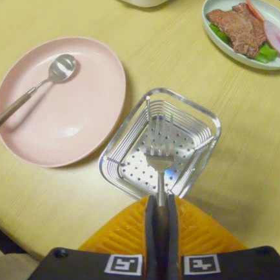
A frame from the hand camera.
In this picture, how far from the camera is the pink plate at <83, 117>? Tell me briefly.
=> The distance between the lens and the pink plate at <83, 117> is 30.3 cm.
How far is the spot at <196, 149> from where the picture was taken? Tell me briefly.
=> The spot at <196, 149> is at a depth of 28.1 cm.
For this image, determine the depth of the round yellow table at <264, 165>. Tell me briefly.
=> The round yellow table at <264, 165> appears at a camera distance of 27.0 cm.
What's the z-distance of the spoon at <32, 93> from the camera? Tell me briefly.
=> The depth of the spoon at <32, 93> is 30.3 cm.
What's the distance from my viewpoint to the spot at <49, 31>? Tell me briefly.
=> From where the picture was taken, the spot at <49, 31> is about 35.2 cm away.
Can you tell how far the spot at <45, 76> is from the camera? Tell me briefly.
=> The spot at <45, 76> has a depth from the camera of 31.8 cm.
